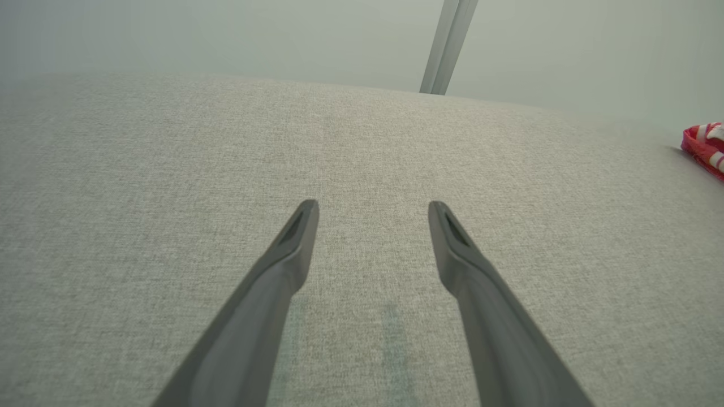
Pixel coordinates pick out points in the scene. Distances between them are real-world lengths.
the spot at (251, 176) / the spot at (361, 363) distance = 5.4 inches
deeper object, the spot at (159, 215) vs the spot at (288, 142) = The spot at (288, 142)
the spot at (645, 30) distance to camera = 24.4 inches
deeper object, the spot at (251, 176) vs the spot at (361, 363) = The spot at (251, 176)
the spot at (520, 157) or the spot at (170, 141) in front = The spot at (170, 141)
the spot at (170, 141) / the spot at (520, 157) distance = 12.0 inches
